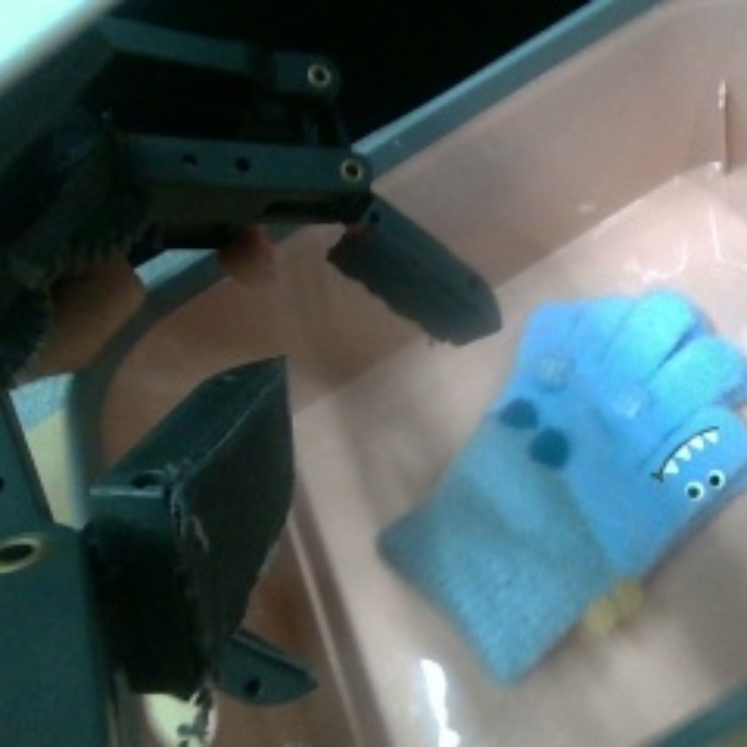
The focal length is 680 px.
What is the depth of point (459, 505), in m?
0.209
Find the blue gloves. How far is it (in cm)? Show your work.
Location: (589, 468)
Endpoints: (505, 394), (659, 561)
Span in the image = sqrt((659 - 505)^2 + (561 - 394)^2) = 227 px
Real span ≈ 7.3 cm
Depth = focal length * real span / span in the image = 680 * 7.3 / 227 = 21.9 cm
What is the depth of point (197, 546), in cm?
6.8
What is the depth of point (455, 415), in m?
0.261
